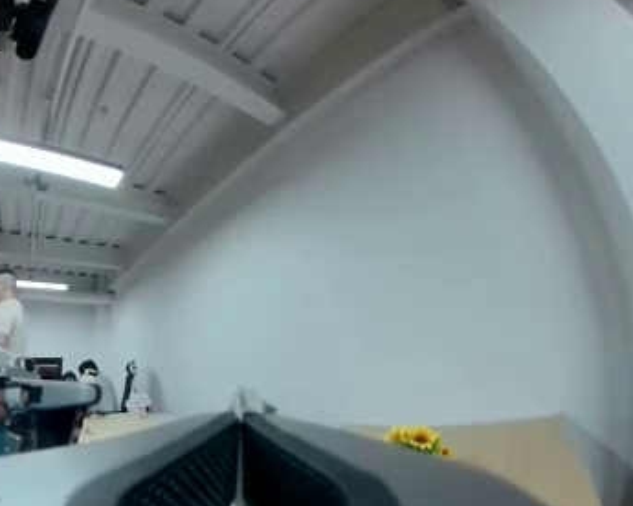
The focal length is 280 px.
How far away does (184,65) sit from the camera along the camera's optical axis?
1.24 metres

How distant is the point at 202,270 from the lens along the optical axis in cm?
224.8

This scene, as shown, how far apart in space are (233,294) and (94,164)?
1.28 metres

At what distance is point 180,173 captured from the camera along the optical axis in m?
2.37

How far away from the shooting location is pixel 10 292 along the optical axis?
109.3 centimetres

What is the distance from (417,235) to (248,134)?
1.38m

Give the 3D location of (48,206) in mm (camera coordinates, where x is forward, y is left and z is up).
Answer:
(2097, 2810, 612)

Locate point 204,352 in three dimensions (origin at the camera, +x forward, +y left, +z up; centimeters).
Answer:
(206.1, 90.5, -83.2)

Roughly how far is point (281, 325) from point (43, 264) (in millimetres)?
4372

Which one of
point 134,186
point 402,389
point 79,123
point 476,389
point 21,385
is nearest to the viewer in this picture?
point 21,385

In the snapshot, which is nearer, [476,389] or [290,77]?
[476,389]

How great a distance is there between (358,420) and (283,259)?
101.5 cm

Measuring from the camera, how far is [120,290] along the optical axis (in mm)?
3578

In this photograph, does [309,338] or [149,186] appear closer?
[309,338]

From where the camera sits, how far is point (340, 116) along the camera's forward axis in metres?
1.63

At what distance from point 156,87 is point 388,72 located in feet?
4.67

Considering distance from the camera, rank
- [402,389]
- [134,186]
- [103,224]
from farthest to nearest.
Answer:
[103,224] > [134,186] > [402,389]

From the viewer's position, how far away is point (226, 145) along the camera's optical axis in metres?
2.08

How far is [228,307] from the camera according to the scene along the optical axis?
6.471 feet

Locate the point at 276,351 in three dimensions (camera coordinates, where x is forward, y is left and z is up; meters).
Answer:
(1.645, 0.235, -0.610)

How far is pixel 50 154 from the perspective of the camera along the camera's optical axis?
3.372 ft

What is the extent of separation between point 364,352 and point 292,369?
18.69 inches

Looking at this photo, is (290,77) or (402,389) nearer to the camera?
(402,389)
